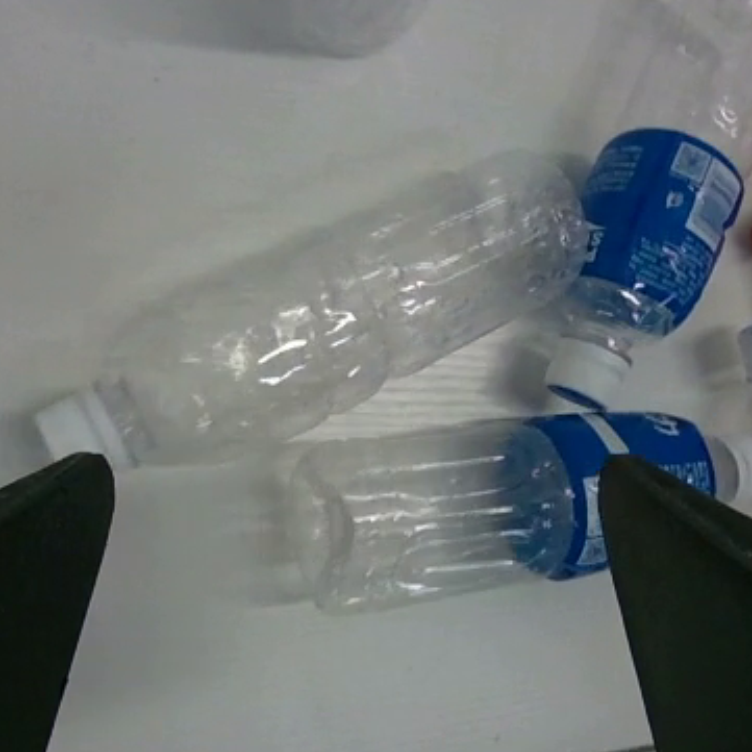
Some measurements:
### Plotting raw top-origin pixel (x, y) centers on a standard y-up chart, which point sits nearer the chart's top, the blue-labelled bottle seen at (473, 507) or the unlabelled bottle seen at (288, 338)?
the blue-labelled bottle

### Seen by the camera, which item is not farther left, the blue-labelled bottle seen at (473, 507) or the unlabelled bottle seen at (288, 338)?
the blue-labelled bottle

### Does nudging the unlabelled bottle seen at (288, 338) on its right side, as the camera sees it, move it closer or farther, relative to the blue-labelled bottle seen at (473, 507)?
farther

